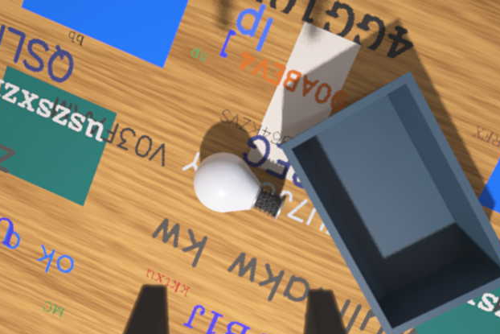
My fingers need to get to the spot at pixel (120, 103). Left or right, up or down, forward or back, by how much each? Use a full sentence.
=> Measured from the fingertips in the gripper frame, the spot at pixel (120, 103) lies 6.5 centimetres left, 2.7 centimetres up and 14.0 centimetres forward.
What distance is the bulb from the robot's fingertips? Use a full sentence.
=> From the end effector fingertips to the bulb it is 9.7 centimetres.
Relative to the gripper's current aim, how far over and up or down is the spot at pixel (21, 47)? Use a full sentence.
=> To face the spot at pixel (21, 47) head-on, the hand should translate 11.9 centimetres left and 5.5 centimetres up.
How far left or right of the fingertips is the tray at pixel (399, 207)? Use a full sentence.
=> The sideways correction needed to align the end effector with the tray is 8.1 centimetres right.
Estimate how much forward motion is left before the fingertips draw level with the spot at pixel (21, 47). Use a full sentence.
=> Depth-wise, along the approach, the spot at pixel (21, 47) lies in front of the fingers by 15.2 centimetres.
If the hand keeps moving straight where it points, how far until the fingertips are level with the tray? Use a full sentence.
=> The remaining forward travel before the fingers are even with the tray is 11.0 centimetres.
